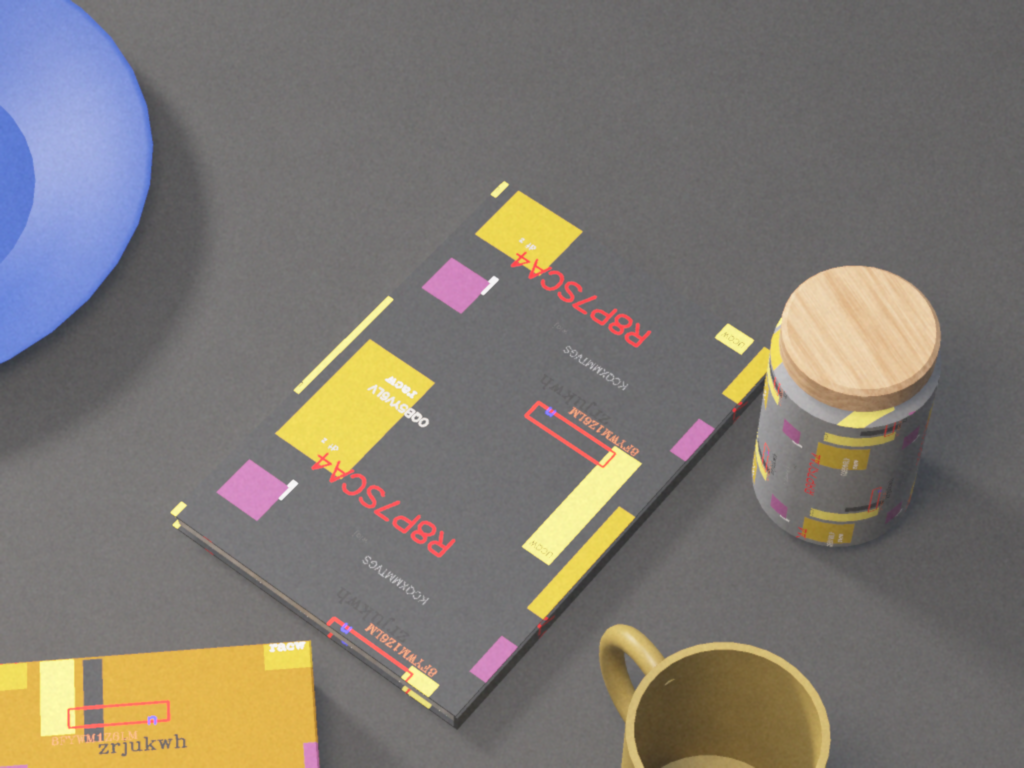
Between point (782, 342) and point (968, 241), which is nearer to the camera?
point (782, 342)

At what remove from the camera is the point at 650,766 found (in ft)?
3.952

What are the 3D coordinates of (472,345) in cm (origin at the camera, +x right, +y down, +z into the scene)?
(-1.7, -1.7, 131.7)

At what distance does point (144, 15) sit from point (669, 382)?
12.57 inches

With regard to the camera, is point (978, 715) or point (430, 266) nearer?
point (978, 715)

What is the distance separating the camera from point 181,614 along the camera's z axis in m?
1.253

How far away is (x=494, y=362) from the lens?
1.312 m

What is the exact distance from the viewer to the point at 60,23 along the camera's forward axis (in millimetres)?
1402

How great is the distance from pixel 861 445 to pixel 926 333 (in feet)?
0.168

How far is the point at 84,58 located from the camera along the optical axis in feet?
4.568

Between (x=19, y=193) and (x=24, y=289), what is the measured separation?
59 millimetres

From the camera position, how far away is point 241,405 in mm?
1311

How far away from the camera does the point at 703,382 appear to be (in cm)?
130.8

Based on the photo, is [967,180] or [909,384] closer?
[909,384]

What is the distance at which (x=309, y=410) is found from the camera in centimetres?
129.7

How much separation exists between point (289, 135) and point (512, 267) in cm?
13.0

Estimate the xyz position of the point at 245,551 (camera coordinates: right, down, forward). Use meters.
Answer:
(-0.109, 0.069, 1.258)
